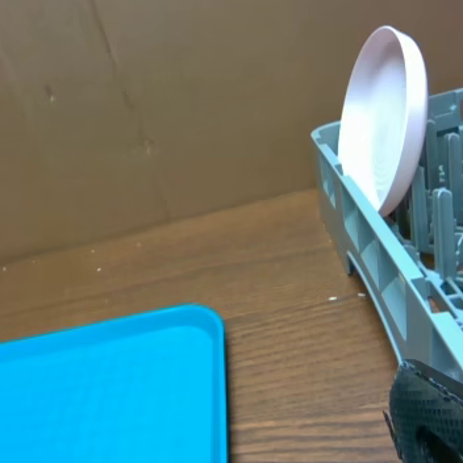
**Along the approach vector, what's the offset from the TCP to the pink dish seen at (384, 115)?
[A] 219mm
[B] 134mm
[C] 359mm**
[C]

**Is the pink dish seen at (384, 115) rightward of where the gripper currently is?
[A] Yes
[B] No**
[A]

